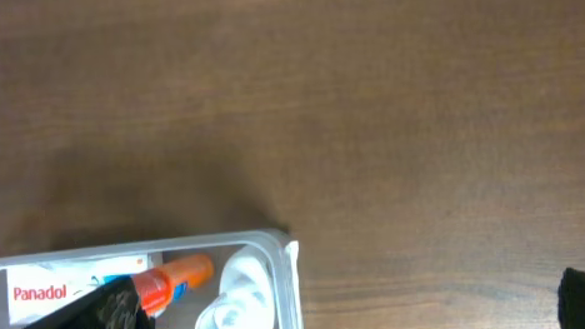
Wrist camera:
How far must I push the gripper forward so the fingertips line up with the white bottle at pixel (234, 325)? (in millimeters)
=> About 80 millimeters
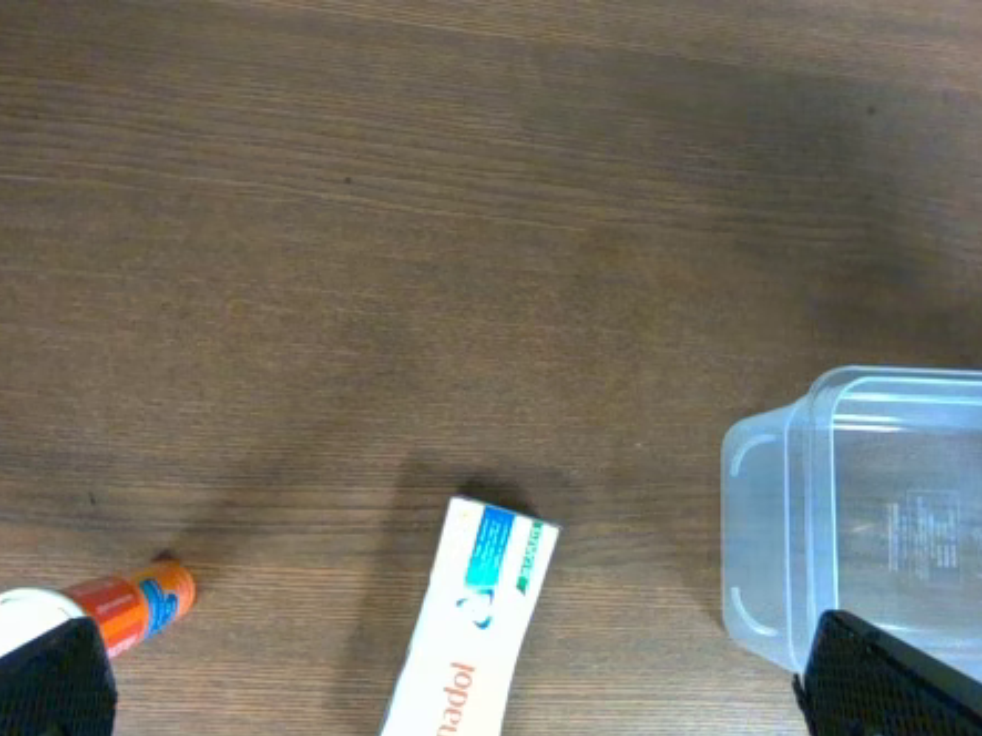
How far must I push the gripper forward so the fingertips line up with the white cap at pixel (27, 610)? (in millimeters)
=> About 76 millimeters
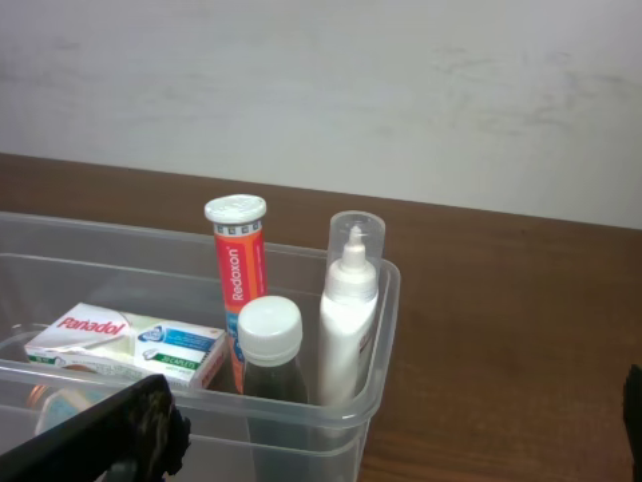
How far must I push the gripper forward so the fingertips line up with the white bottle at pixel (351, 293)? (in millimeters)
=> About 133 millimeters
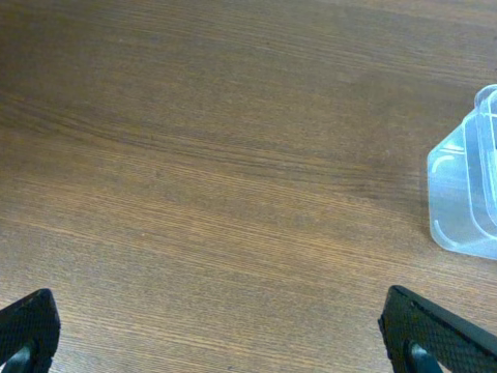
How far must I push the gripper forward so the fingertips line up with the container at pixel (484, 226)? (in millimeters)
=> About 151 millimeters
